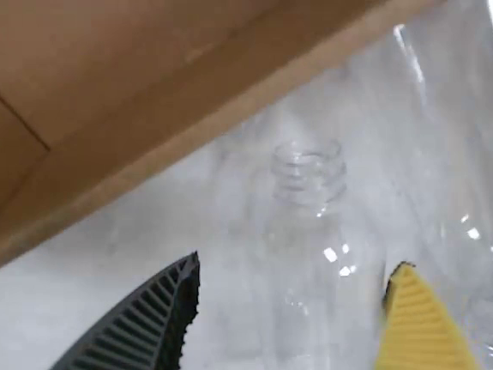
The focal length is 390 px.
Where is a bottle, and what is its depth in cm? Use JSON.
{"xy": [318, 288], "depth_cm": 15.4}
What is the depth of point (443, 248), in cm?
14.5
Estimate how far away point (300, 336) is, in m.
0.167
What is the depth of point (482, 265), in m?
0.149
